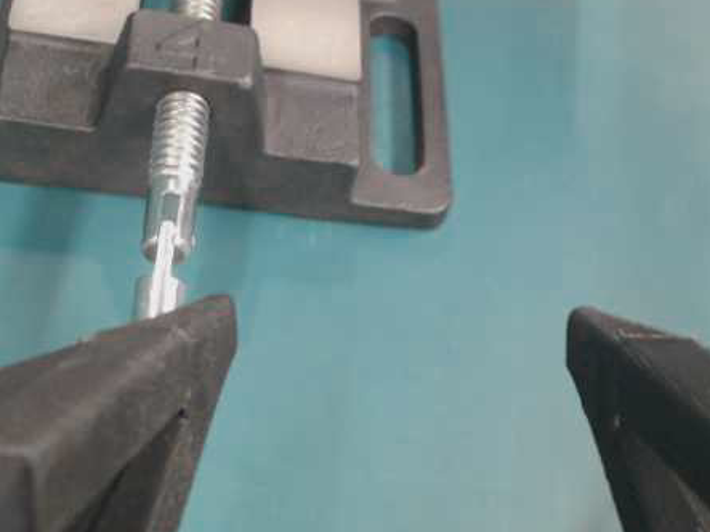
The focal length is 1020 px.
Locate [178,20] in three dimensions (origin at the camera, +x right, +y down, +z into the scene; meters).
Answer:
(-0.046, -0.064, 0.266)

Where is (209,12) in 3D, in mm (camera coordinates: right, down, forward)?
(-40, -70, 282)

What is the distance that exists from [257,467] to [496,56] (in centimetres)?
18.1

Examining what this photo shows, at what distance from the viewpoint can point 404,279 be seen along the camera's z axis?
0.306 m

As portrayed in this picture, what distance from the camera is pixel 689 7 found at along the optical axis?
0.410 m

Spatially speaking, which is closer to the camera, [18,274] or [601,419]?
[601,419]

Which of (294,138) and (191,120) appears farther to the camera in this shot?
(294,138)

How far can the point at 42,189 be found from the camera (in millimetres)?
293

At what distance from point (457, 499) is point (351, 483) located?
2.9cm

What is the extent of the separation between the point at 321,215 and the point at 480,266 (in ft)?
0.170

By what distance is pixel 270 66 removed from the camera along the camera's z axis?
0.975 feet

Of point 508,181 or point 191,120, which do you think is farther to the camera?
point 508,181

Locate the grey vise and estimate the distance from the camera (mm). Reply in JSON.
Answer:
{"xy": [282, 72], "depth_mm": 298}

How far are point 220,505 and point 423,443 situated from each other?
0.190ft

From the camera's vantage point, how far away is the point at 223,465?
0.264m

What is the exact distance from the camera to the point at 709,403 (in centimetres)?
11.1

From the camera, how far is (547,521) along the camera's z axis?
27.5cm

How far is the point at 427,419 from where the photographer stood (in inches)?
11.16
